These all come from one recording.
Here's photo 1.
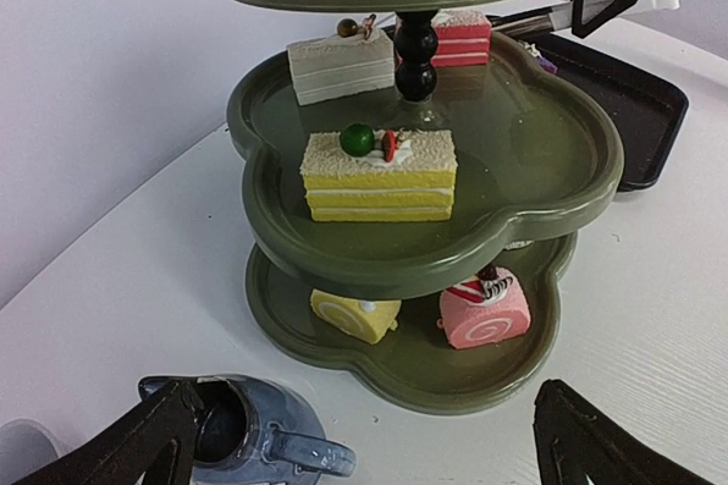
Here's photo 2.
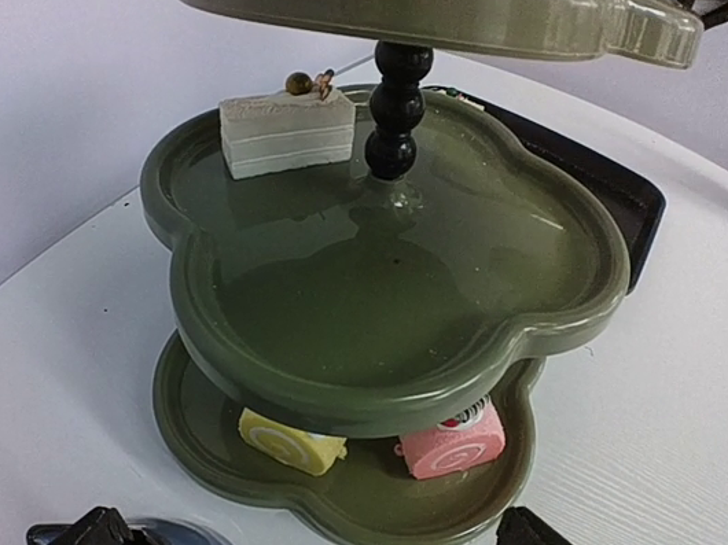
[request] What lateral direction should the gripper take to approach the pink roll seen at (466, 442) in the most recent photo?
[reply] Right
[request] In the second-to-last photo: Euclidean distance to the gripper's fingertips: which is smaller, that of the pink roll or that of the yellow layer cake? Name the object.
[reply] The yellow layer cake
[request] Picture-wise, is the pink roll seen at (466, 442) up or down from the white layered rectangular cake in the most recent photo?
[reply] Down
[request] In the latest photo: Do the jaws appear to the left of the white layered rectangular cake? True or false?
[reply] False
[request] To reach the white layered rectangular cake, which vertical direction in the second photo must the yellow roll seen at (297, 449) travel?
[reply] Up
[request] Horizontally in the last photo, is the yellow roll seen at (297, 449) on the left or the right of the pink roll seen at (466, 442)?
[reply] Left
